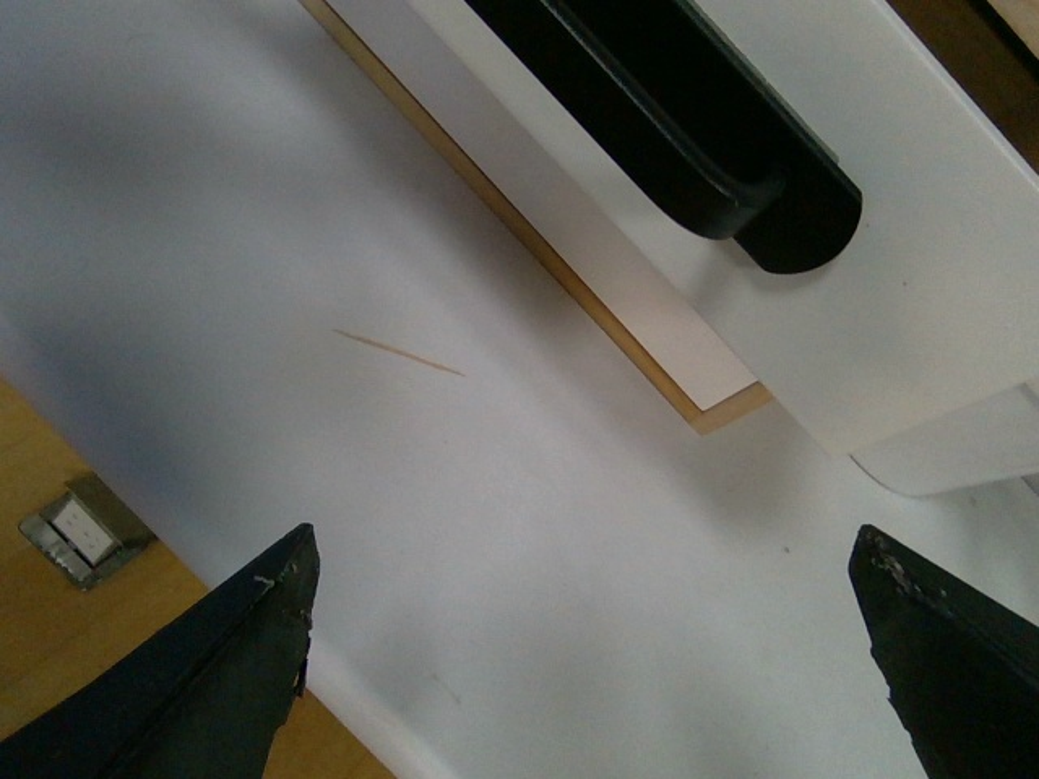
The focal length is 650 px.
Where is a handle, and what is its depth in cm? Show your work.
Pixel: (708, 179)
Endpoints: (616, 160), (735, 49)
Apparent size = √((735 - 616)² + (160 - 49)²) = 163 px
Real size ≈ 3.4 cm
Distance from the camera = focal length · real size / apparent size = 650 · 3.4 / 163 = 13.6 cm
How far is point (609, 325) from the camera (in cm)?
35.0
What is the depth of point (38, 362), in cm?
20.6
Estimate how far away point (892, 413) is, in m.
0.169
